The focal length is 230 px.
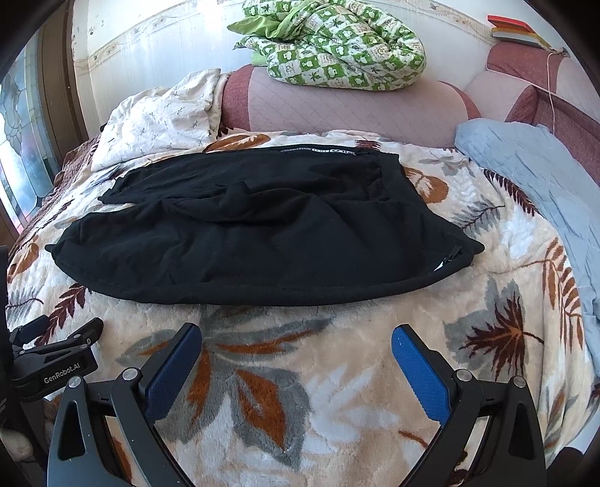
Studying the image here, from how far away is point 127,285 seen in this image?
6.77 inches

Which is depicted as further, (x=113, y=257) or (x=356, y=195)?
(x=356, y=195)

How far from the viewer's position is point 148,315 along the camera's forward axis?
163 millimetres

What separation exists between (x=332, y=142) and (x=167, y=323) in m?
0.459

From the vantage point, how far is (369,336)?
0.146 m

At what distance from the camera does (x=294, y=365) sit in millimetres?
139

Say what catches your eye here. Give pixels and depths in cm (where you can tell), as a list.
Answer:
- pink headboard [337, 105]: 47.5 cm
- blue-grey cloth [544, 180]
- green checked quilt [337, 44]

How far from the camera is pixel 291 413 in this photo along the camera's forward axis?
4.57 inches

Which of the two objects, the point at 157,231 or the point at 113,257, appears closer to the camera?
the point at 113,257

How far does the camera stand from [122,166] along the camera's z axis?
42.1cm

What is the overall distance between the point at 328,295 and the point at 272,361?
0.058 m

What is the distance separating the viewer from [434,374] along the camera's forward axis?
66 millimetres

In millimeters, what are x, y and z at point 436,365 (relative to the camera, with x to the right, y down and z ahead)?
(54, 42, 70)

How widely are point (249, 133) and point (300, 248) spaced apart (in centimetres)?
43.9

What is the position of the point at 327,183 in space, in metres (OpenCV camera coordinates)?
(0.038, -0.093, 0.276)

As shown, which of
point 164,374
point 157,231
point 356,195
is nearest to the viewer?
point 164,374

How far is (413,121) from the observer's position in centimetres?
46.9

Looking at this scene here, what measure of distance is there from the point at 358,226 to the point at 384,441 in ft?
0.573
